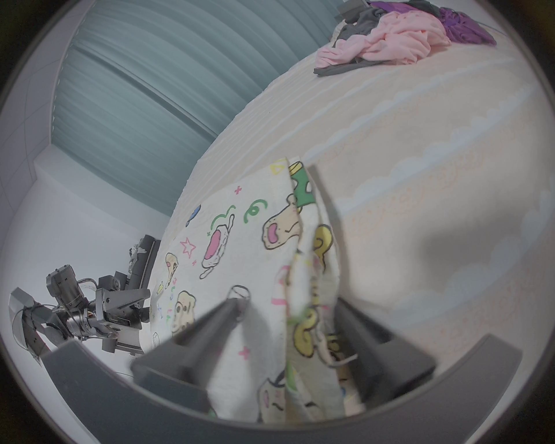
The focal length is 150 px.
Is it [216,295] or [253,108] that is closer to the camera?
[216,295]

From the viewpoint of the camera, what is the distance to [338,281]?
7.7cm

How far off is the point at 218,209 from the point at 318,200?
0.093 metres

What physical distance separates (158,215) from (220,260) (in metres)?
2.572

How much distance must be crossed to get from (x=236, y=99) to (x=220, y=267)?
4.874 feet

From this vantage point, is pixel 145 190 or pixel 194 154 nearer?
pixel 194 154

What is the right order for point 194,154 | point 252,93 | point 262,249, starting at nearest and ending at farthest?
point 262,249 → point 252,93 → point 194,154

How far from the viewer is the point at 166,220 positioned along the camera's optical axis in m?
2.041

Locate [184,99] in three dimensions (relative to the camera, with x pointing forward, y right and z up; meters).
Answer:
(0.959, -0.822, 1.087)

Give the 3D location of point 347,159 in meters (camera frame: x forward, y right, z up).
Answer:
(0.113, 0.059, 0.053)

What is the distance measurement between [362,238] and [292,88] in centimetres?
48.6

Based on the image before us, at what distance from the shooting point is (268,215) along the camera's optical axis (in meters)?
0.104

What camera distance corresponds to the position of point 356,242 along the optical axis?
83 mm

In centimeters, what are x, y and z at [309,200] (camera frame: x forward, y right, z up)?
(9.3, 2.0, 1.4)

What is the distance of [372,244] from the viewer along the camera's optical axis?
0.076 metres

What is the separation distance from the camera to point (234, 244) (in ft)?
0.367

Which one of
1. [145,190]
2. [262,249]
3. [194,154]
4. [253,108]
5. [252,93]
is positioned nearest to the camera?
[262,249]

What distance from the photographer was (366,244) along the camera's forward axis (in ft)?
0.256

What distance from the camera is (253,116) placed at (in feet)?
1.590

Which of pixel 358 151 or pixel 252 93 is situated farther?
pixel 252 93

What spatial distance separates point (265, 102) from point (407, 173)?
0.619m

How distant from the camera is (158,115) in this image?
3.247 ft
